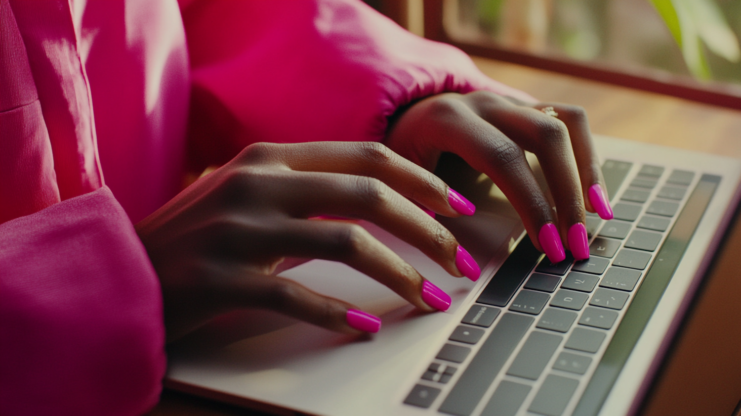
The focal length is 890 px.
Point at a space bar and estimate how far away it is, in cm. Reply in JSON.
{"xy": [486, 365], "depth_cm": 40.1}
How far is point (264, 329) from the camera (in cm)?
43.1
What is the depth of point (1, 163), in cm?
45.4
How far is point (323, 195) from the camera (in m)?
0.432
